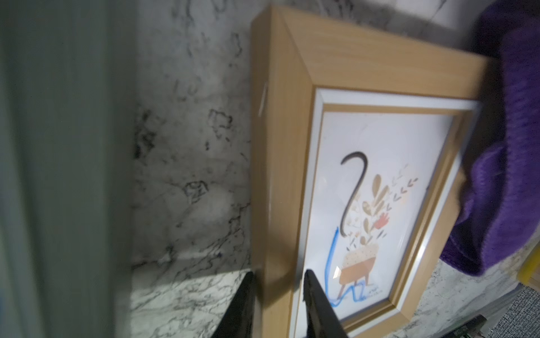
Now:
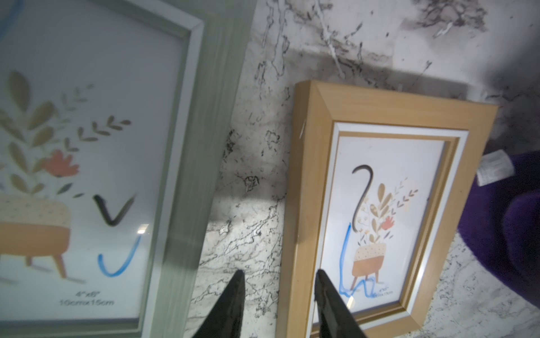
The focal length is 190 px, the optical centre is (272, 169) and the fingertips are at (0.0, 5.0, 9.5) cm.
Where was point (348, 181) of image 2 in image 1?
[336, 175]
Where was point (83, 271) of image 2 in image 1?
out of view
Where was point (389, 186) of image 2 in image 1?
[386, 177]
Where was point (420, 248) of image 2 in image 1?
[416, 243]
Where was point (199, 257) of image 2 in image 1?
[133, 300]
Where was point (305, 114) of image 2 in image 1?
[266, 73]
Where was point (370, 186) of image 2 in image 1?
[363, 179]
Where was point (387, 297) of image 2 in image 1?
[376, 297]
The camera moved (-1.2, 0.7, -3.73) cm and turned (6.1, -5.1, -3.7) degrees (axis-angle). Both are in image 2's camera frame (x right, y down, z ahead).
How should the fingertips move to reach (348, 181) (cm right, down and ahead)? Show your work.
Same point in image 1: (336, 175)
Lens distortion: small
Without the rotation = (336, 175) rotated by (-6.1, 5.1, 3.7) degrees = (355, 201)
Disparity in y = 201 - 181 = 20 px
Pixels from centre = 201 - 169 = 32 px
Depth = (focal length * move down - pixels from centre * move ahead) / disparity = (190 * 0.7 - 32 * (-3.73)) / 20 = (133 - (-119.36)) / 20 = 252.36 / 20 = 12.6 cm
Right of the camera = (x - centre x) * depth / focal length = (348 - 272) * 12.6 / 190 = 5.0 cm
Down from the camera = (y - centre y) * depth / focal length = (181 - 169) * 12.6 / 190 = 0.8 cm
From the fingertips = (right, down, depth) - fingertips = (5.0, 0.8, 12.6) - (0.0, 5.0, 9.5) = (5.0, -4.2, 3.1) cm
Between the fingers? no
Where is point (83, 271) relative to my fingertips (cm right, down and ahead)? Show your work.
Same point in image 1: out of view, so can't triangulate
Estimated depth ≈ 10.1 cm
Right of the camera ≈ -10.1 cm
Down from the camera ≈ 5.1 cm
From the fingertips = (right, down, depth) - fingertips = (-10.1, 5.1, 10.1) - (0.0, 5.0, 9.5) = (-10.1, 0.1, 0.6) cm
Between the fingers? no
